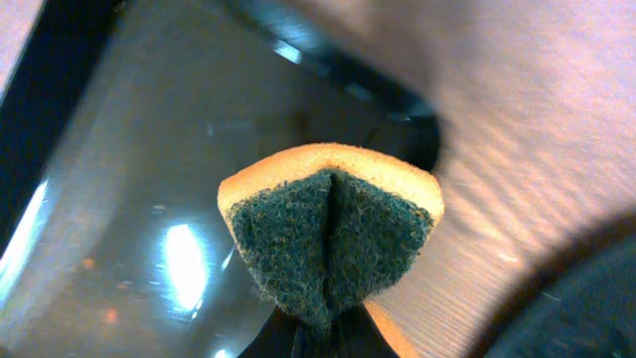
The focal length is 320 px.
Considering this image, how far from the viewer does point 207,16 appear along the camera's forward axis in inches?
6.76

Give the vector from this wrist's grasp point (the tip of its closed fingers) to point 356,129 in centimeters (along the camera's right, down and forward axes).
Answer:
(2.2, -6.3, 9.6)

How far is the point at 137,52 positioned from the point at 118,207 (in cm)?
8.6

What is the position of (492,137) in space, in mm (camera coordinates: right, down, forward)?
(111, -27, 207)

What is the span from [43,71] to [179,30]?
0.064 metres

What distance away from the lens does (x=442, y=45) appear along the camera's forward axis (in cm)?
19.4

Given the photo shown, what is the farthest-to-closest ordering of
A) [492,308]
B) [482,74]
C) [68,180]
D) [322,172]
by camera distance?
[492,308] > [482,74] > [68,180] > [322,172]

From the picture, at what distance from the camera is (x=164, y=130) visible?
178mm

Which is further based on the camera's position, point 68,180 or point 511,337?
point 511,337

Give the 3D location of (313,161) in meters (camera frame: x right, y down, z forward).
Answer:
(-0.002, -0.004, 0.070)

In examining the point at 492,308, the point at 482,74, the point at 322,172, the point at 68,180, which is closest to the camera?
the point at 322,172

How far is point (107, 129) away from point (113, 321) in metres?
0.113

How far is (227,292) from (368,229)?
0.157 metres

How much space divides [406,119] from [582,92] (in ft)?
0.403

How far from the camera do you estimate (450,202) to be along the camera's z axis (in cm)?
21.0

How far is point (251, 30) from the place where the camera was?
0.577 feet

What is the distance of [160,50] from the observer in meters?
0.171

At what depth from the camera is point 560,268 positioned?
0.751 ft

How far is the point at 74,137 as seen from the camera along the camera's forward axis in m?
0.172

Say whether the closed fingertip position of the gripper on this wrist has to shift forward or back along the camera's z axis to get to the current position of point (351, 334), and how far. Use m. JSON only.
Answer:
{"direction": "back", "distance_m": 0.033}

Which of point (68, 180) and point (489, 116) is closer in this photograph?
point (68, 180)

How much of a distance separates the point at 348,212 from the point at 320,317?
24 mm

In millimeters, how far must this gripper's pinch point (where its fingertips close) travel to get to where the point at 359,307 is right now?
26

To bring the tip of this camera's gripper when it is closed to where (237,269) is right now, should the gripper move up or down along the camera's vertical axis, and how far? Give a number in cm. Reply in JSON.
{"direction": "down", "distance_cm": 2.1}

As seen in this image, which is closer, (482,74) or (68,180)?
(68,180)

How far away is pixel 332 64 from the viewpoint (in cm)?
18.4

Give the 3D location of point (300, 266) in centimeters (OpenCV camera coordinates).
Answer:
(-0.4, 1.8, 6.8)
